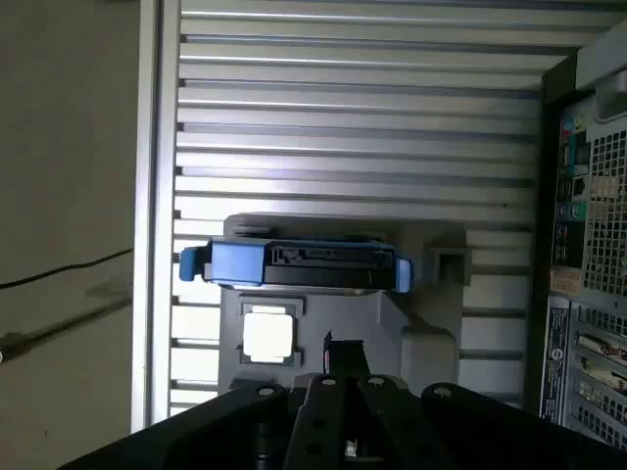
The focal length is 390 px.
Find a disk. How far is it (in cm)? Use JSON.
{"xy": [299, 265], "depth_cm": 19.6}
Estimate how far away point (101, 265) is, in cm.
116.5
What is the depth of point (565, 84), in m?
0.29
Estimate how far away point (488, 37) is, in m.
0.34
